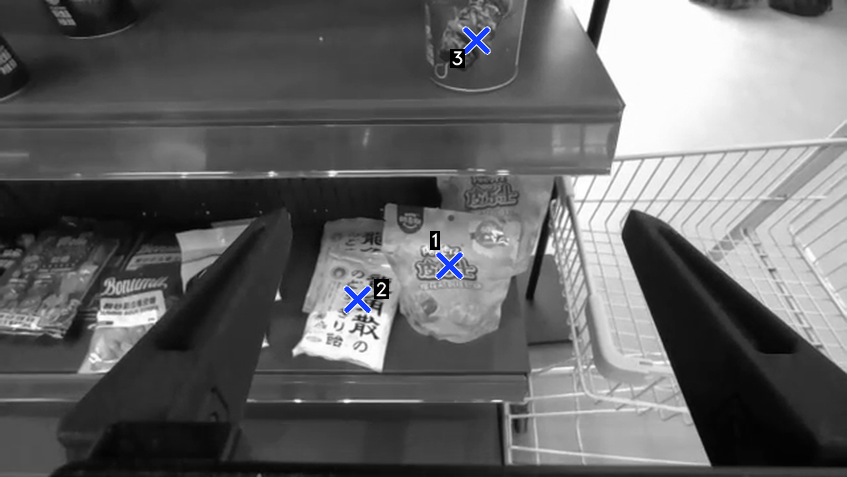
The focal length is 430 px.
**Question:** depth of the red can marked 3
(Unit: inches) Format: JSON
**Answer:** {"value_in": 10.6}

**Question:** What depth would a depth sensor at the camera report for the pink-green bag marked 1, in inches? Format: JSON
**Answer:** {"value_in": 22.0}

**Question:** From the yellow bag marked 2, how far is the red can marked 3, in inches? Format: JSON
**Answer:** {"value_in": 18.6}

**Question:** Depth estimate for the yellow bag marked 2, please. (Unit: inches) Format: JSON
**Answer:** {"value_in": 26.3}

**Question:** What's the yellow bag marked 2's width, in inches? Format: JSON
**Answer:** {"value_in": 4.7}

